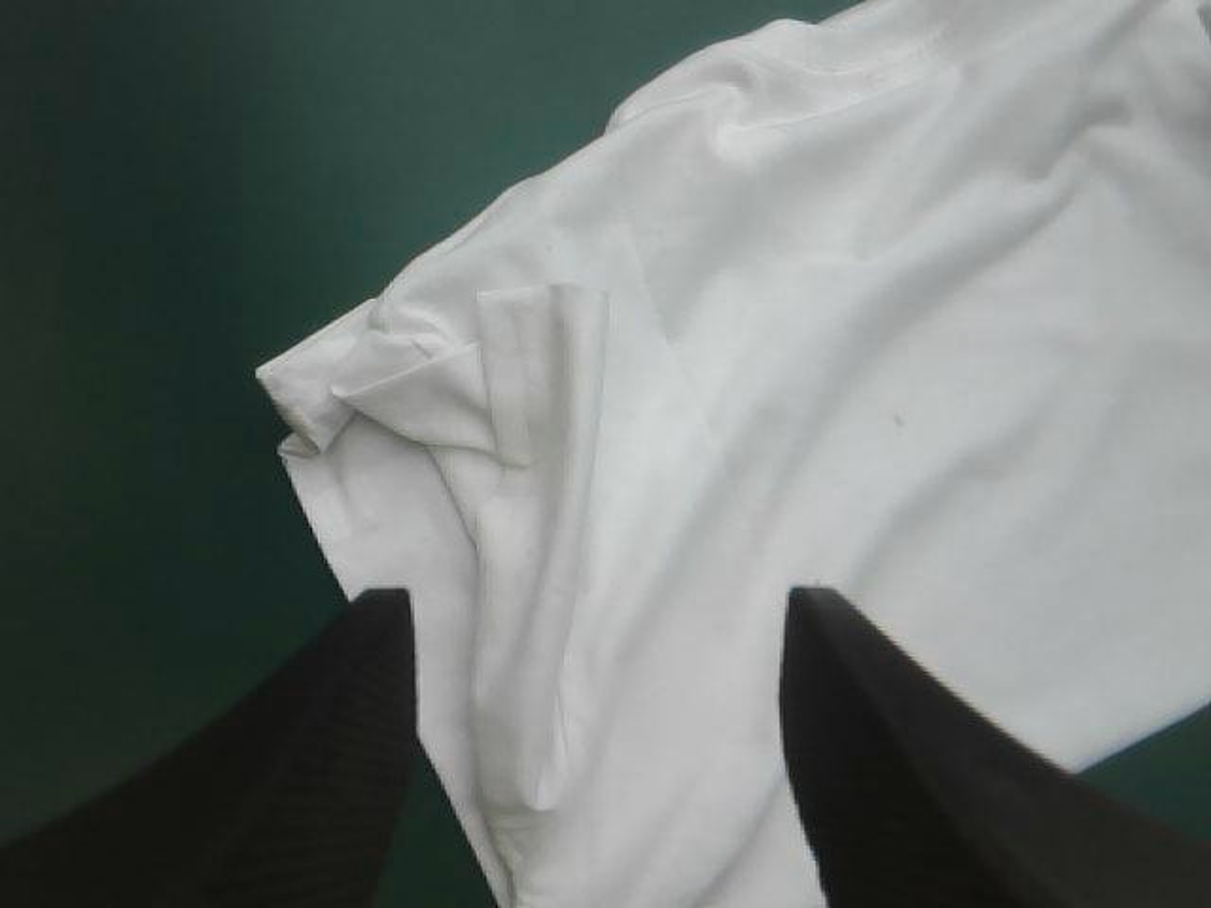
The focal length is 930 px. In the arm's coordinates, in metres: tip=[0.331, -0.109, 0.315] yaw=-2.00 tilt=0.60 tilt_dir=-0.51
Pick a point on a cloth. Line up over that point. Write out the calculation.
Cloth: at (852, 379)
Where the gripper would land: (573, 639)
Error right in the image ≈ 0.113 m
Error up in the image ≈ 0.097 m
Image right, in the arm's axes = (cos(yaw), sin(yaw)) = (cos(-2.00), sin(-2.00)) = (-0.416, -0.909)
Image up, in the arm's axes = (-sin(yaw), cos(yaw)) = (0.909, -0.416)
Move = error right × image right + error up × image up = 0.113 × (-0.416, -0.909) + 0.097 × (0.909, -0.416) = (0.041, -0.143) m
Goal = tip + move = (0.331, -0.109) + (0.041, -0.143) = (0.372, -0.252) m
Length of the move = √(0.041² + (-0.143)²) = 0.149 m
Lined up before moving (within 0.02 m)? 0.149 ≥ 0.02, so no
